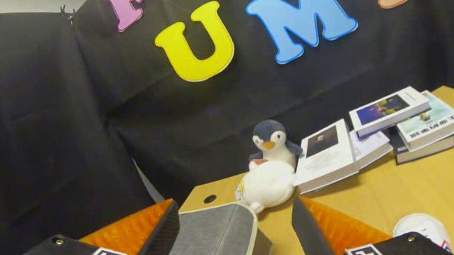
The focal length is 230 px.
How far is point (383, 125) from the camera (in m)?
0.543
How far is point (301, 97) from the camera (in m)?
0.861
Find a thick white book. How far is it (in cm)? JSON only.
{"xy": [394, 108], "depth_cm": 56.5}
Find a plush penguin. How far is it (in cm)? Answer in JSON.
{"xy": [280, 150], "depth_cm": 68.4}
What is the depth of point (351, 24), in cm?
71.5
